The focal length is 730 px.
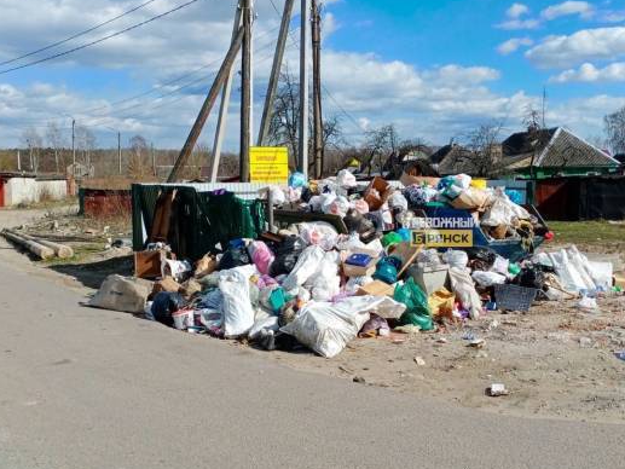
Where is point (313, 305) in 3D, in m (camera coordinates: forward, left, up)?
(8.32, -0.01, -0.80)

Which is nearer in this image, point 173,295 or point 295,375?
point 295,375

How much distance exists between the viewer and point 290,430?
500 centimetres

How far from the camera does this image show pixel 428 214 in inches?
460

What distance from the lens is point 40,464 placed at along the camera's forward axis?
14.3 ft

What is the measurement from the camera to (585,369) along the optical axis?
22.2 feet

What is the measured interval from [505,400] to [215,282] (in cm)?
497

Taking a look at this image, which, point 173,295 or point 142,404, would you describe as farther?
point 173,295

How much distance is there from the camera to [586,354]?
728 centimetres

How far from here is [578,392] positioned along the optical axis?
238 inches

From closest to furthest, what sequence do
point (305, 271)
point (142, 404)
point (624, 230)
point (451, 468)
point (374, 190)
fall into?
point (451, 468)
point (142, 404)
point (305, 271)
point (374, 190)
point (624, 230)

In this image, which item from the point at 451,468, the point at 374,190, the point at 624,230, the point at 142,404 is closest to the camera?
the point at 451,468

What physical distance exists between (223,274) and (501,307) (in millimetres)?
3735

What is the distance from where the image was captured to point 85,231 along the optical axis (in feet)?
80.3

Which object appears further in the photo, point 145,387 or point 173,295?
point 173,295

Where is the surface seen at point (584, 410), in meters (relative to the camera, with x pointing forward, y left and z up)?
(5.51, -2.05, -1.33)

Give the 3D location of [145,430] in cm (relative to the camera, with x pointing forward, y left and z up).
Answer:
(503, 115, -135)

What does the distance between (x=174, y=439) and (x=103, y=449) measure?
0.46m

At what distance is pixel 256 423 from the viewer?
17.0 feet

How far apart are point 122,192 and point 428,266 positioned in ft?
76.8

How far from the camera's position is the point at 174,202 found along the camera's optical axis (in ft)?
45.5

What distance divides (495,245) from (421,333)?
331cm

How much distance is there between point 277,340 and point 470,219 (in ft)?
14.6
